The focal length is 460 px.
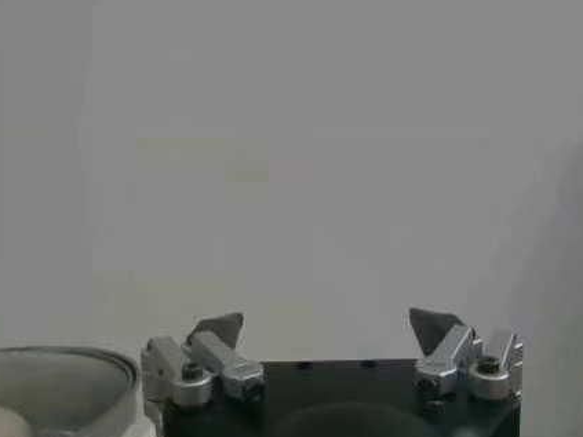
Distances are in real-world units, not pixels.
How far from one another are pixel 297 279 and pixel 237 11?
1.211 feet

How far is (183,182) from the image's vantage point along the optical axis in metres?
0.629

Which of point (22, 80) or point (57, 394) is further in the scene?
point (22, 80)

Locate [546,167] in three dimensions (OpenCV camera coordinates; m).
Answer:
(0.355, -0.071, 0.611)

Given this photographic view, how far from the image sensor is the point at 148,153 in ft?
2.062

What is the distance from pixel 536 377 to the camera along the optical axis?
1.991 ft

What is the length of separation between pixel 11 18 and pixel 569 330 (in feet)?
2.853

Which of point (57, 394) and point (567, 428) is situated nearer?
point (57, 394)

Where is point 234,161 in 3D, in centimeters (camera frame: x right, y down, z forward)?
(-7.6, -7.7, 62.4)

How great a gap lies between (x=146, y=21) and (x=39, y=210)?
294 mm

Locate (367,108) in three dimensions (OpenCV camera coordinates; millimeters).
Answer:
(104, -150, 615)

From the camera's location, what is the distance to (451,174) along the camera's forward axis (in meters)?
0.613

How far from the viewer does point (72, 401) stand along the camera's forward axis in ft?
1.239

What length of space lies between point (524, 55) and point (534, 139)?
0.117m

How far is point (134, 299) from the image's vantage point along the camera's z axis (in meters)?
0.636

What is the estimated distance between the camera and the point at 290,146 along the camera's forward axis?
61.9 cm

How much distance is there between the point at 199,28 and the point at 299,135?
0.197 m

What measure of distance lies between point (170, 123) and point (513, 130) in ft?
1.546

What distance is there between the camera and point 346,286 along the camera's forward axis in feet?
2.025

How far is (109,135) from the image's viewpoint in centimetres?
62.8
